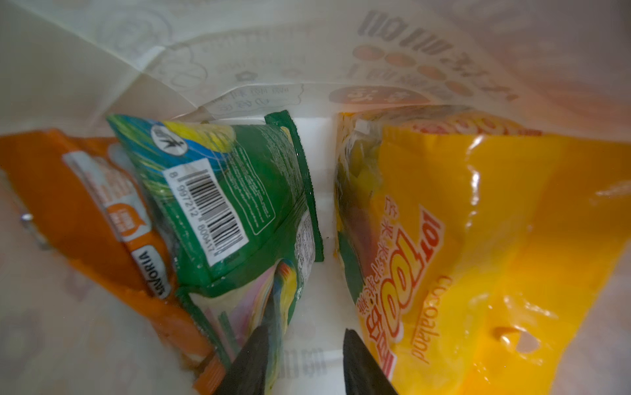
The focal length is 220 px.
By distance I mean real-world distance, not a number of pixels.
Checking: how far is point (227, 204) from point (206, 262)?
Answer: 2.4 cm
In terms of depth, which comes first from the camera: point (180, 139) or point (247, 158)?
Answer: Point (180, 139)
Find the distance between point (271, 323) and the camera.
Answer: 11.0 cm
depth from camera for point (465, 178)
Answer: 6.4 cm
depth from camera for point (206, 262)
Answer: 8.8 cm
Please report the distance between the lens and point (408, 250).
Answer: 8.4 cm
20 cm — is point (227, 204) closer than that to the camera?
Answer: Yes
